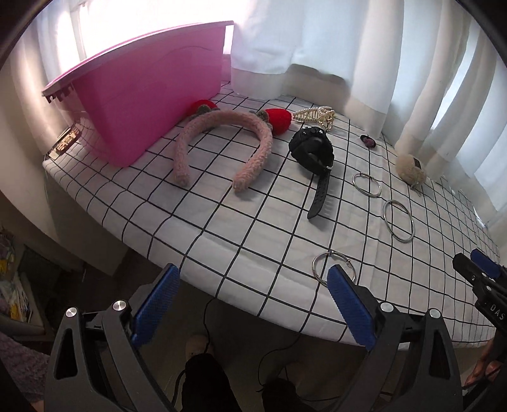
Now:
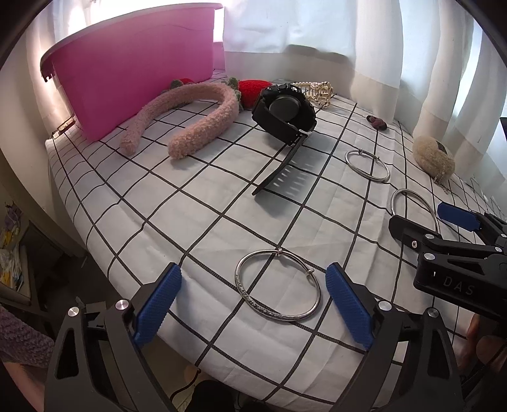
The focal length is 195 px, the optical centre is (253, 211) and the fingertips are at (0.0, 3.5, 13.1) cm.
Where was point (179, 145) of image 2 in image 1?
[245, 182]
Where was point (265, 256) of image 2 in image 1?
[324, 256]
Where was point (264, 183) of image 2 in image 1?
[314, 210]
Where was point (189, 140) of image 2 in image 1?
[251, 177]
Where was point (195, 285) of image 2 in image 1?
[291, 281]
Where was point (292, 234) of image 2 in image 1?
[334, 241]
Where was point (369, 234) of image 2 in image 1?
[373, 234]
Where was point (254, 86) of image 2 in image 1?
[279, 117]
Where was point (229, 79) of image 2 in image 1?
[258, 110]
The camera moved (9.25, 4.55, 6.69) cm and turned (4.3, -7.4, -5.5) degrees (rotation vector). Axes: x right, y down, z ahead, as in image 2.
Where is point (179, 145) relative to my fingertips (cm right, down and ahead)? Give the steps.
In image 1: (245, 182)
Lens distortion: too large to triangulate
Depth by eye ≈ 16.7 cm
Right of the camera ≈ -7.1 cm
Down from the camera ≈ -6.3 cm
Offset = (right, down, depth) − fingertips = (-7.1, -6.3, 16.7) − (0.0, 3.5, 13.1) = (-7.1, -9.8, 3.6) cm
Between the fingers? no
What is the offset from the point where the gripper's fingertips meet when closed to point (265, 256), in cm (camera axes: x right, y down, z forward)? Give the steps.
In image 1: (324, 256)
Lens distortion: too large to triangulate
Depth by eye ≈ 12.3 cm
Right of the camera = (x − centre x) × depth / focal length = (265 − 253) × 12.3 / 195 = 0.8 cm
Down from the camera = (y − centre y) × depth / focal length = (256 − 211) × 12.3 / 195 = 2.8 cm
Offset = (right, down, depth) − fingertips = (0.8, 2.8, 12.3) − (0.0, 3.5, 13.1) = (0.8, -0.7, -0.8) cm
Between the fingers? yes
